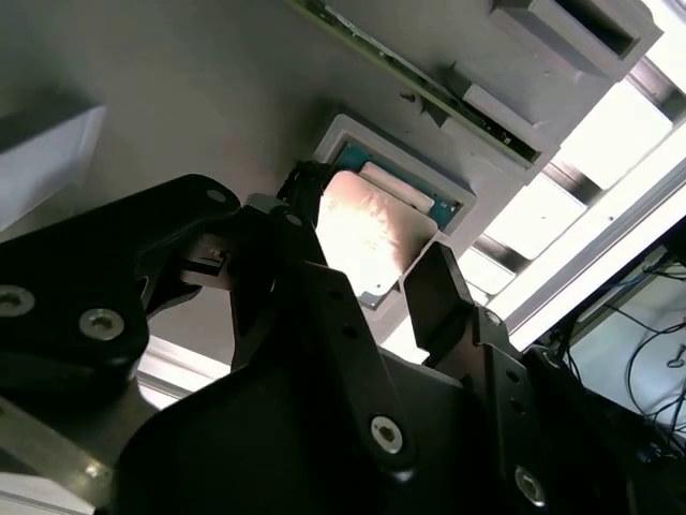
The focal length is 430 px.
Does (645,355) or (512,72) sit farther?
(645,355)

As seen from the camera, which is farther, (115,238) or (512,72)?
(512,72)

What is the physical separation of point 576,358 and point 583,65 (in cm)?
128.9

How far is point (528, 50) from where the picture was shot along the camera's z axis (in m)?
0.133

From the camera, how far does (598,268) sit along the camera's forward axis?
18.7 cm

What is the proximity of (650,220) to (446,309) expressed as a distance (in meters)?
0.107

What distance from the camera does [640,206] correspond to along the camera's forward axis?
171 mm

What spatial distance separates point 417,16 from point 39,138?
0.115 m

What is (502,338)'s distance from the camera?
0.117m

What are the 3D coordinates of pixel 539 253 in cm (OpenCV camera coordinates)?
(8.6, 0.0, 18.3)

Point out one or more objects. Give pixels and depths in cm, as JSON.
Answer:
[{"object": "cpu", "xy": [370, 231], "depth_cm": 14.9}]

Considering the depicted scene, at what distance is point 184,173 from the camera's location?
15.5 cm

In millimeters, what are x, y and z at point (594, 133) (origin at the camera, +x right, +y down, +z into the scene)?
(93, -44, 155)

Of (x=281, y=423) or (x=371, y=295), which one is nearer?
(x=281, y=423)

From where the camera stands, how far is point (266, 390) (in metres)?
0.073

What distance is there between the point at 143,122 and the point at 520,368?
0.140 meters

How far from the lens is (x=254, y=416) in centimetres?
6.7

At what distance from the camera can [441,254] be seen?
0.490 feet
